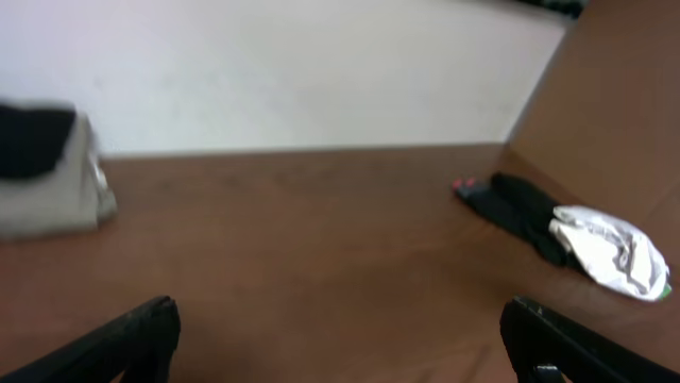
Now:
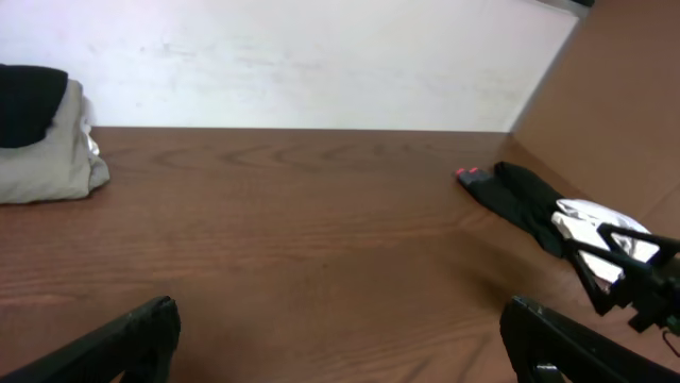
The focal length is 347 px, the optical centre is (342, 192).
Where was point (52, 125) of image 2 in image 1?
[60, 159]
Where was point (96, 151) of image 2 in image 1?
[104, 182]
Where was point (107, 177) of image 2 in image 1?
[115, 207]
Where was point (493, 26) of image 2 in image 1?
[482, 41]
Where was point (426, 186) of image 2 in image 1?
[424, 200]
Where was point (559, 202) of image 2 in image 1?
[556, 210]
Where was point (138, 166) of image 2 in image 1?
[144, 193]
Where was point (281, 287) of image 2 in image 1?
[284, 306]
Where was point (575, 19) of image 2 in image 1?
[563, 30]
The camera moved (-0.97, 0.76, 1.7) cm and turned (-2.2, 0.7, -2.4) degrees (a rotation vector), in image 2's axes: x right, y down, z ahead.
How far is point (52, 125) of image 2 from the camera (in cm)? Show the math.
In image 1: (60, 159)
Lens distortion: small
Without the rotation = (60, 159) rotated by (2.2, -0.7, 2.4) degrees = (53, 133)
Parallax in y = 133 − 125 = 8 px, too small to triangulate
Depth by eye ≈ 45.7 cm
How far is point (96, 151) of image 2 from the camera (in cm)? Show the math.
In image 1: (104, 182)
Lens distortion: small
Without the rotation = (104, 182) rotated by (2.2, -0.7, 2.4) degrees = (98, 158)
Parallax in y = 158 − 151 = 7 px, too small to triangulate
Depth by eye ≈ 53.5 cm
